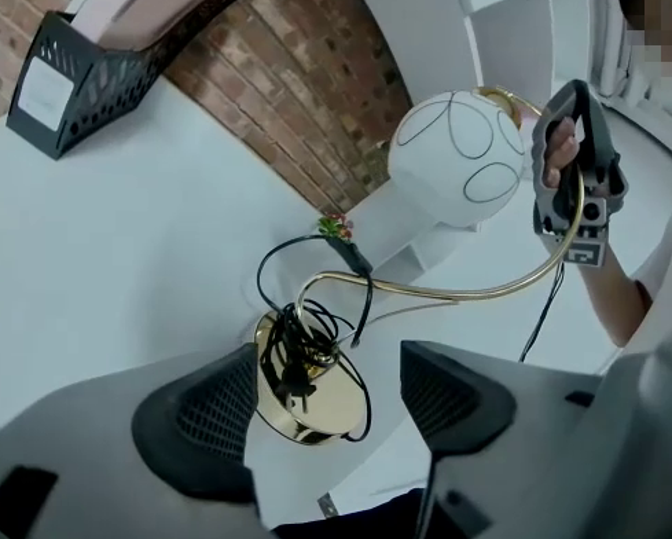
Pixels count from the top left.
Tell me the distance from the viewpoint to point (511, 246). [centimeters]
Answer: 69.2 cm
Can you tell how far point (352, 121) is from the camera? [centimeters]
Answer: 51.9 cm
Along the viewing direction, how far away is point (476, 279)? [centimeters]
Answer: 73.4 cm
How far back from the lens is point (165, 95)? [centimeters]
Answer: 24.2 cm
